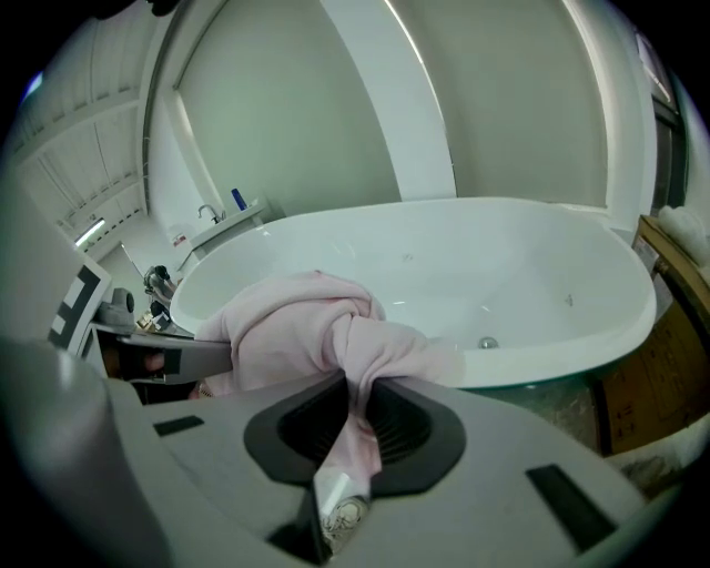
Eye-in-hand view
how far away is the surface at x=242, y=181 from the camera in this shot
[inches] 39.6
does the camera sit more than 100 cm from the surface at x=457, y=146 No
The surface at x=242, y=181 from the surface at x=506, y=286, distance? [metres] 1.731
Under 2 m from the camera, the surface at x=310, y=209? Yes
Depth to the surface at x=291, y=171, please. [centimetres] 83.6
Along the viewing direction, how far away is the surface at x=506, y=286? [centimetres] 50.4
